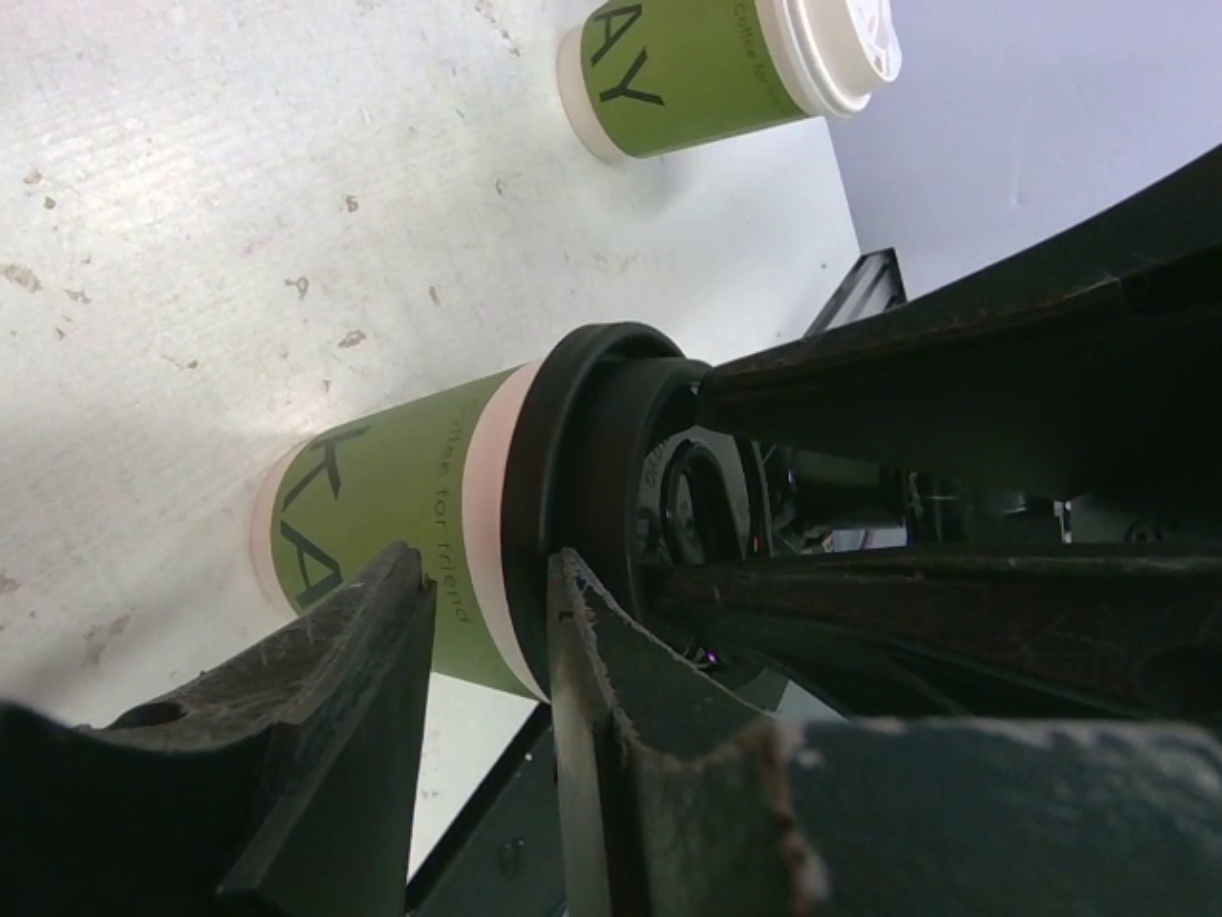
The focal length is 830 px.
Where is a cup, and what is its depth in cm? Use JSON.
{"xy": [684, 71], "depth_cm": 32.0}
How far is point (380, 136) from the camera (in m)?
0.280
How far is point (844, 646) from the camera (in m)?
0.129
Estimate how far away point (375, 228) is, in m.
0.275
